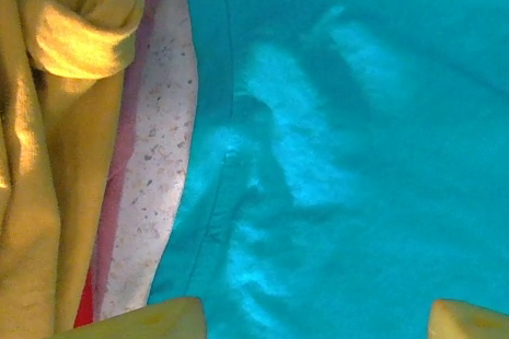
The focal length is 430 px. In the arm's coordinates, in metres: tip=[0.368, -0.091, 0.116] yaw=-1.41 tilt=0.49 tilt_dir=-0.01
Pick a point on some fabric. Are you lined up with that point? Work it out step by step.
Fabric: at (50, 18)
Where the gripper would land: (297, 243)
Gap right in the image ≈ -0.077 m
Gap up in the image ≈ 0.080 m
Image right, in the arm's axes = (cos(yaw), sin(yaw)) = (cos(-1.41), sin(-1.41)) = (0.160, -0.987)
Image up, in the arm's axes = (-sin(yaw), cos(yaw)) = (0.987, 0.160)
Move = gap right * image right + gap up * image up = -0.077 * (0.160, -0.987) + 0.080 * (0.987, 0.160) = (0.067, 0.089) m
New position = tip + move = (0.368, -0.091) + (0.067, 0.089) = (0.435, -0.002) m
Length of the move = sqrt(0.067^2 + 0.089^2) = 0.111 m
Lined up (within 0.02 m)? 0.111 >= 0.02, so no
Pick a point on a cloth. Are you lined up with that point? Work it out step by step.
Cloth: at (427, 119)
Where the gripper would land: (297, 243)
Gap right in the image ≈ 0.060 m
Gap up in the image ≈ 0.057 m
Image right, in the arm's axes = (cos(yaw), sin(yaw)) = (cos(-1.41), sin(-1.41)) = (0.160, -0.987)
Image up, in the arm's axes = (-sin(yaw), cos(yaw)) = (0.987, 0.160)
Move = gap right * image right + gap up * image up = 0.060 * (0.160, -0.987) + 0.057 * (0.987, 0.160) = (0.066, -0.050) m
New position = tip + move = (0.368, -0.091) + (0.066, -0.050) = (0.434, -0.141) m
Length of the move = sqrt(0.066^2 + (-0.050)^2) = 0.083 m
Lined up (within 0.02 m)? 0.083 >= 0.02, so no
